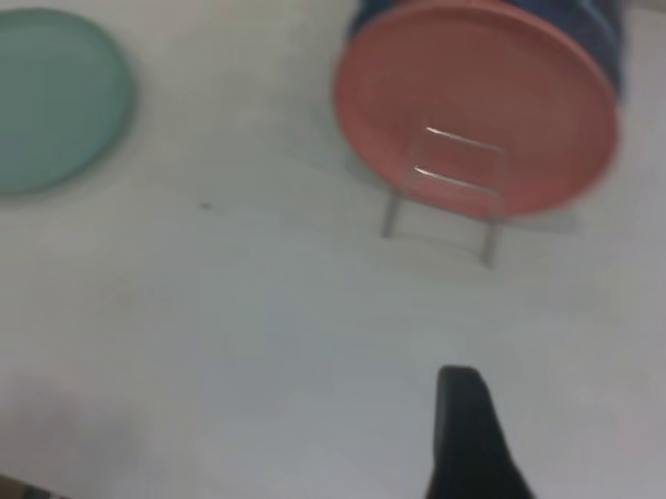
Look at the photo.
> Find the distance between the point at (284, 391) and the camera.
Approximately 474 mm
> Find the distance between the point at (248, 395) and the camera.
Approximately 473 mm
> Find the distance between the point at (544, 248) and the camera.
Approximately 519 mm
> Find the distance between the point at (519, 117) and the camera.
Approximately 454 mm
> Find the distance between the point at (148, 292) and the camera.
Approximately 511 mm
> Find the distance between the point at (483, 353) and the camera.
Approximately 483 mm
